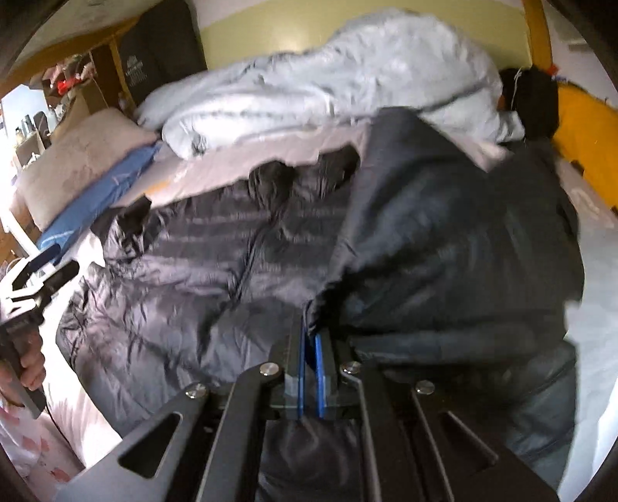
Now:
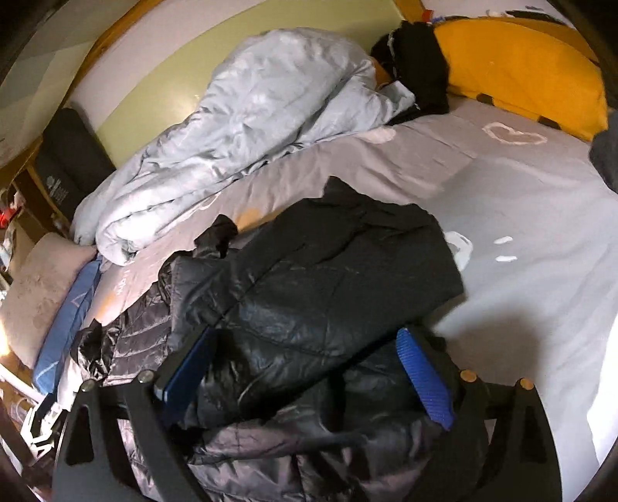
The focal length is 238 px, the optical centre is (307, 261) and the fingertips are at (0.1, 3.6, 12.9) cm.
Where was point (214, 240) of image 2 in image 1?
[341, 163]
